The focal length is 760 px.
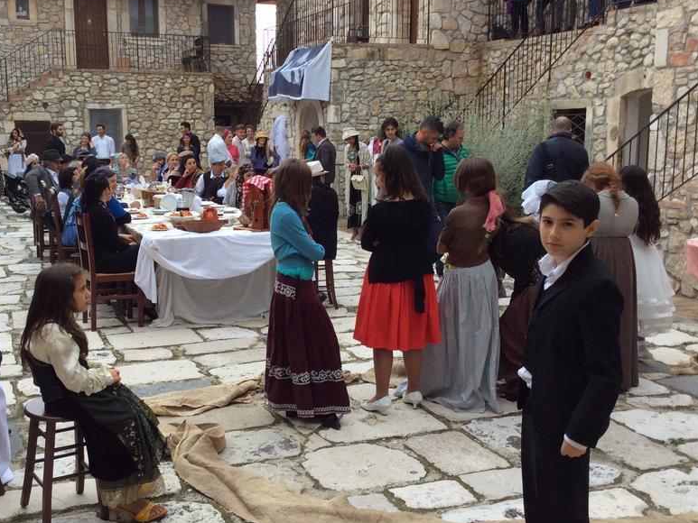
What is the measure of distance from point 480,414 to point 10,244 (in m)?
8.53

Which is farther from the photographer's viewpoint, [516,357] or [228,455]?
[516,357]

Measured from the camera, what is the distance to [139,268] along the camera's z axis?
642 cm

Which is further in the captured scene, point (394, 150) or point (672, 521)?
point (394, 150)

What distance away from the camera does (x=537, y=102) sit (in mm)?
12103

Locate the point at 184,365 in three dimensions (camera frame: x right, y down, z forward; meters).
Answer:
(-1.20, 0.76, 5.51)

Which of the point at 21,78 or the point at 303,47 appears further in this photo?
the point at 21,78

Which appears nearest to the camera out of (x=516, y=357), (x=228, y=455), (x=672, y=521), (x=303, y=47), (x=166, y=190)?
(x=672, y=521)

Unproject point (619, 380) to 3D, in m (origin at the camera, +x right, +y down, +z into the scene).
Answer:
(0.78, 0.34, 2.24)

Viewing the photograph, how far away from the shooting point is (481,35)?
1428 centimetres

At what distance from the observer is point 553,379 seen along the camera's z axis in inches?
92.6

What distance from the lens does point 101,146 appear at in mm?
16800

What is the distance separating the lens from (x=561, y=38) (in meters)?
11.9

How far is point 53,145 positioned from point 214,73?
8.08 metres

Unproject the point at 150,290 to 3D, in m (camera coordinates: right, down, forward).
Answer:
(-1.69, 0.25, 6.41)

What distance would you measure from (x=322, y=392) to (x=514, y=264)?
143 cm

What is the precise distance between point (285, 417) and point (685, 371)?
9.57ft

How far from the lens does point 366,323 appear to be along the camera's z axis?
14.7ft

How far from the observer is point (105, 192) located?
6.44m

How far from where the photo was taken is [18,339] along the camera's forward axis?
608cm

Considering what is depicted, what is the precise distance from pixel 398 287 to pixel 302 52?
10.6 meters

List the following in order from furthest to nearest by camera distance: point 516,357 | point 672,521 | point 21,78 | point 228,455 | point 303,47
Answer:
point 21,78 > point 303,47 > point 516,357 > point 228,455 > point 672,521

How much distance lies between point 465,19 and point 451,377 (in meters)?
10.8
